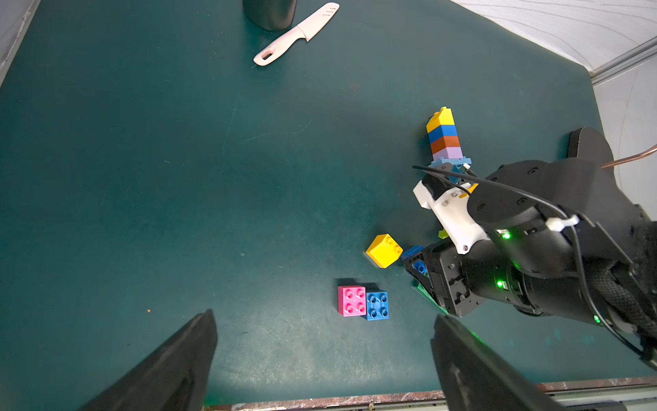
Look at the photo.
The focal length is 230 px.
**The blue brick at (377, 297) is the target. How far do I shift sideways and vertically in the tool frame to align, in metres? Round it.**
0.07 m to the right, 0.16 m down.

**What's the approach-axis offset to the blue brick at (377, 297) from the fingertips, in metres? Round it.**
Roughly 0.16 m.

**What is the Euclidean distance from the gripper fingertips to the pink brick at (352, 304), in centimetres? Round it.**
Roughly 21 cm.

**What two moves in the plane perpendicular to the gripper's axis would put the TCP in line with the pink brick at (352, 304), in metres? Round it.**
0.03 m to the right, 0.16 m down.

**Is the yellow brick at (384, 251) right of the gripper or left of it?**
Right.

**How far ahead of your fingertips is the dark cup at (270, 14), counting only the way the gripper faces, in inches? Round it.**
Roughly 14 in.

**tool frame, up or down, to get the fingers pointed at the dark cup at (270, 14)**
Up.

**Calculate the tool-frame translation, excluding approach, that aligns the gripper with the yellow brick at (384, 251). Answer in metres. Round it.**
0.08 m to the right, 0.11 m down.

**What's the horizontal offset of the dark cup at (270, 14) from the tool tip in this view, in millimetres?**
79 mm to the left.

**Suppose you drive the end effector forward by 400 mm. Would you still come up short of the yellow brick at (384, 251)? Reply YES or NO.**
NO.

